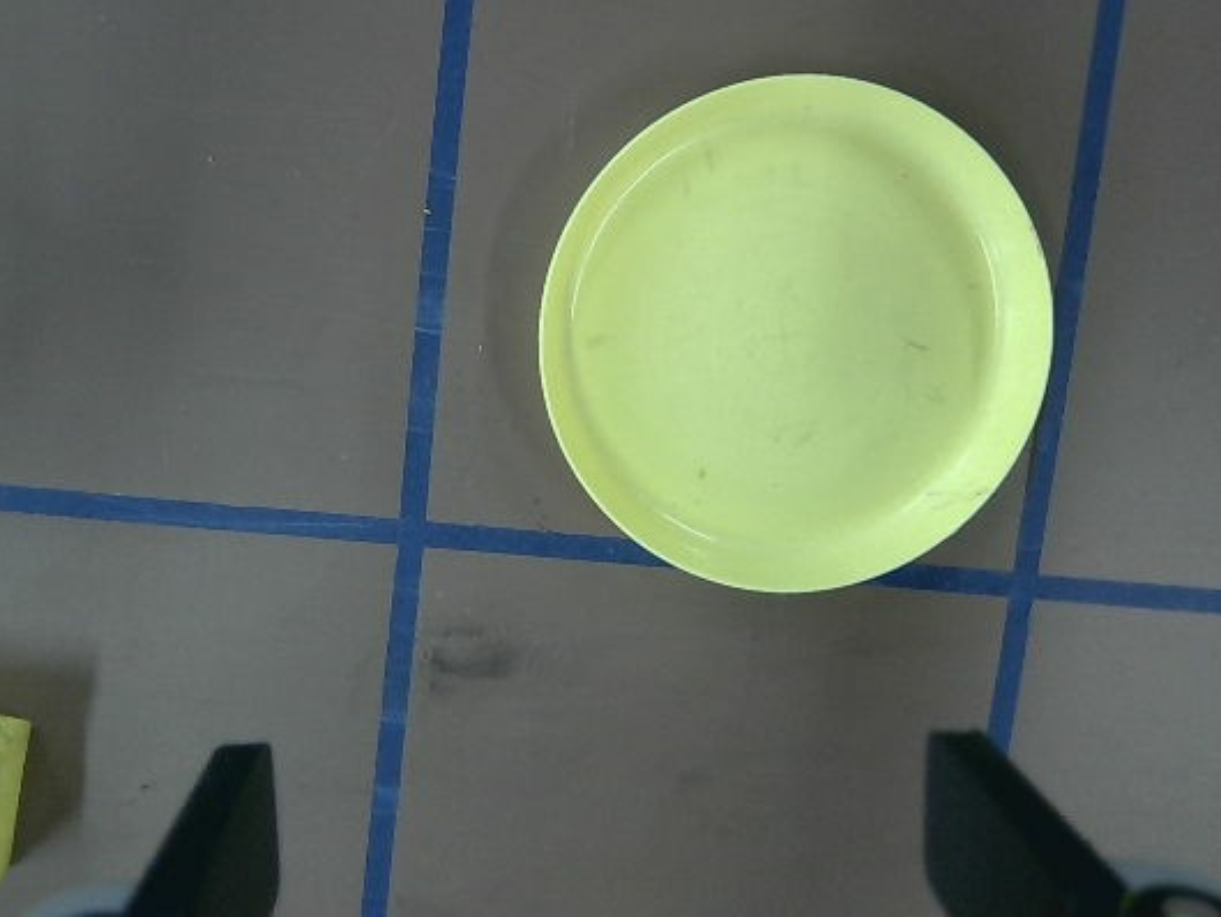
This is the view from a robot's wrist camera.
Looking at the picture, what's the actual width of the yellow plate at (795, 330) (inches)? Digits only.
7.3

